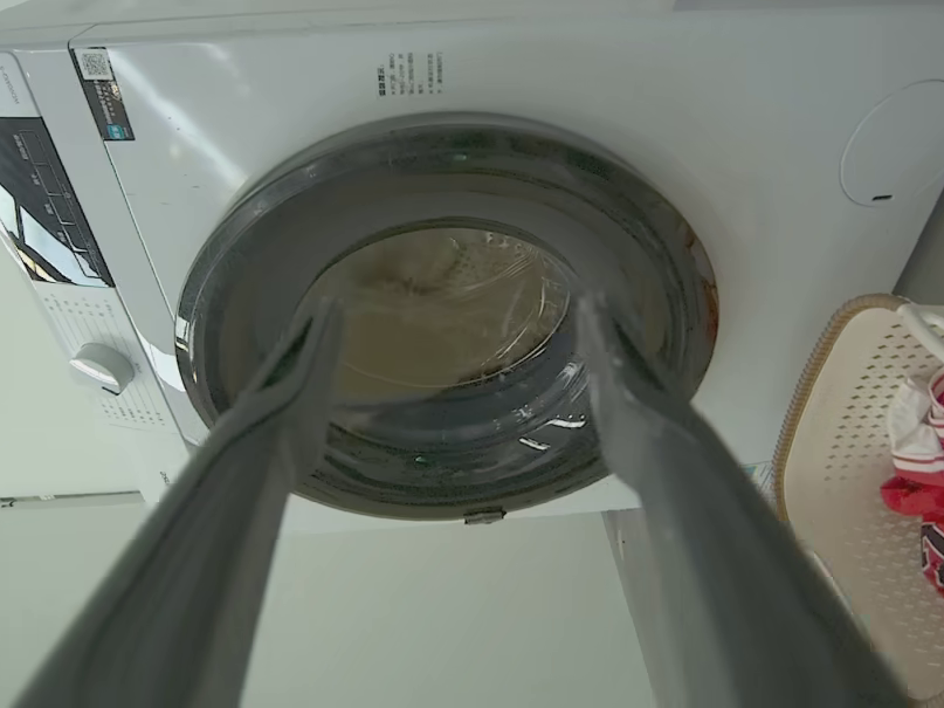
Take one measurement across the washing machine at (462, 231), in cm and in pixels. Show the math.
Real span ≈ 82.8 cm
Endpoints: (12, 258), (934, 203)
Span in pixels = √((934 - 12)² + (258 - 203)²) = 924 px
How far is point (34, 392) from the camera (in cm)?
134.2
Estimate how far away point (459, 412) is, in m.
0.68
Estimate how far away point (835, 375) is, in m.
0.53
